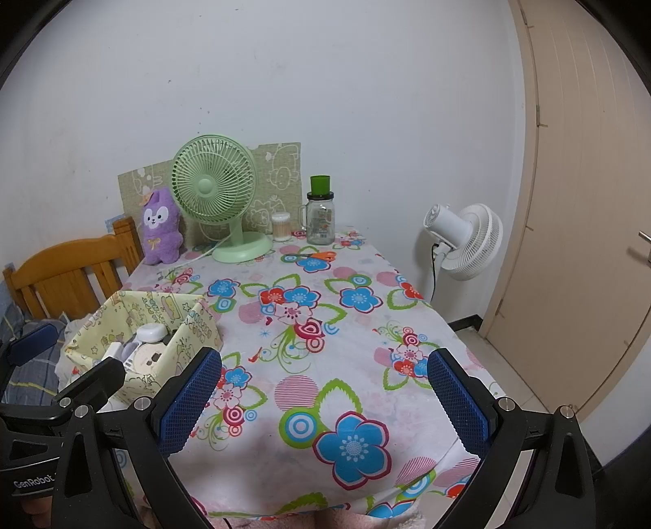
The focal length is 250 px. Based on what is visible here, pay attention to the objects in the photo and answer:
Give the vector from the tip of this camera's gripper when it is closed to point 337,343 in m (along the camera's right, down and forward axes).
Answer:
(0.020, 0.062, 0.243)

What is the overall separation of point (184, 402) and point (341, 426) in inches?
9.15

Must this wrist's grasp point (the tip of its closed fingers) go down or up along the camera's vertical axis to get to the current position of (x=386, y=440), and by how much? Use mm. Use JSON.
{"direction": "down", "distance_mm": 146}

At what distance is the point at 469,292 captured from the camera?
3.889 ft

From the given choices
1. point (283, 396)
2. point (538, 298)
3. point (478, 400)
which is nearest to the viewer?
point (478, 400)

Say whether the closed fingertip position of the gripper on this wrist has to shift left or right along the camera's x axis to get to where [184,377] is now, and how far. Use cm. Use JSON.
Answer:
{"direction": "left", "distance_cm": 5.5}

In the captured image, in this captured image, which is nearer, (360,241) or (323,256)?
(323,256)

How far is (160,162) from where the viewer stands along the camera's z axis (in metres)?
0.57

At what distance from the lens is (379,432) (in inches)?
9.59

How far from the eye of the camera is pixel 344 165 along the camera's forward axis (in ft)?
2.39

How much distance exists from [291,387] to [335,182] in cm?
63.6

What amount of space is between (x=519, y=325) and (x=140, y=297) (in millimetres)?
1511

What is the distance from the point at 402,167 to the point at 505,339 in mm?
1107

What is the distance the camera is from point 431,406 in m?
0.27

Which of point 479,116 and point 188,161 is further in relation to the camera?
point 479,116

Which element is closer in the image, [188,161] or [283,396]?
[283,396]

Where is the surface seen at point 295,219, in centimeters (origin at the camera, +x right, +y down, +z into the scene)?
(-8.9, -18.9, 78.0)

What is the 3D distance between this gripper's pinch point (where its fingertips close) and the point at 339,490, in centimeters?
18.7

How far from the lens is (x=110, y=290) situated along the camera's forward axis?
2.197 ft

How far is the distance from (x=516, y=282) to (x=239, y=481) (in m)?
1.37

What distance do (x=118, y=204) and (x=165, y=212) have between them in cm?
22.9

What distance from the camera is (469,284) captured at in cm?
114.9

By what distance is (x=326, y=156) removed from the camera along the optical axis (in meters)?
0.70

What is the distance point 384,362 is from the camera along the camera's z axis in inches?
13.14

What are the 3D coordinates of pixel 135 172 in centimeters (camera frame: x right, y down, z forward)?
(-57.7, -32.6, 55.9)

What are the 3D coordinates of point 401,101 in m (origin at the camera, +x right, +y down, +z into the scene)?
(0.258, -0.582, 0.641)

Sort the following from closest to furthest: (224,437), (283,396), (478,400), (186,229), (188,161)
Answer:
(478,400), (224,437), (283,396), (188,161), (186,229)
